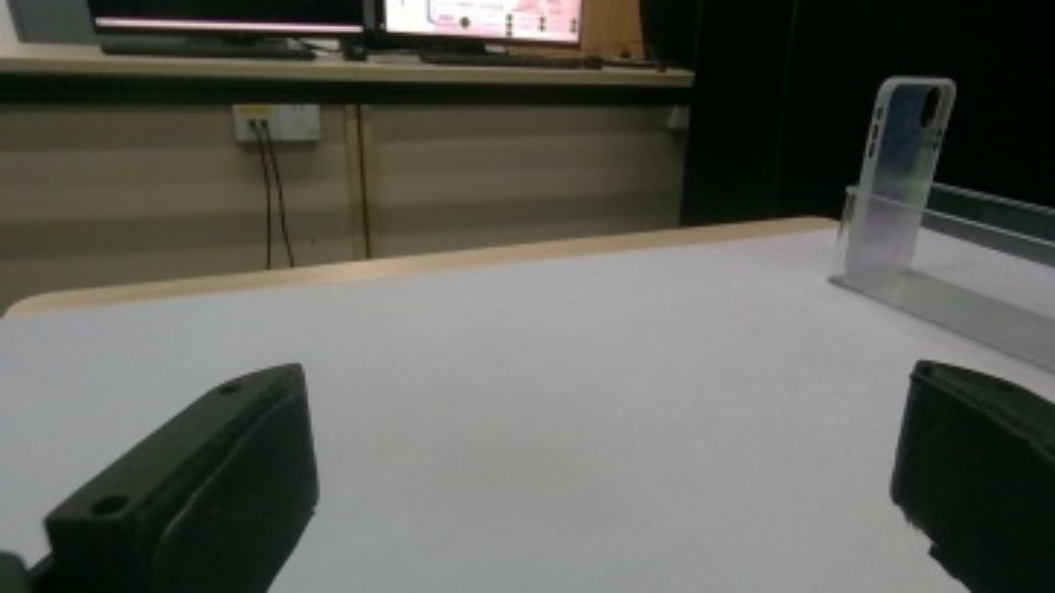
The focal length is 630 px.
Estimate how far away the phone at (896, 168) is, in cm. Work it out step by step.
Actual size ≈ 14.1 cm
Edges: (868, 274), (920, 80)
Apparent size = sqrt((920 - 868)^2 + (274 - 80)^2) = 201 px
Distance from the camera = focal length * actual size / apparent size = 630 * 14.1 / 201 = 44.2 cm
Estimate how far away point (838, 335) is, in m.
0.406
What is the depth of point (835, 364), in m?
0.371
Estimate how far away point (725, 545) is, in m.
0.236
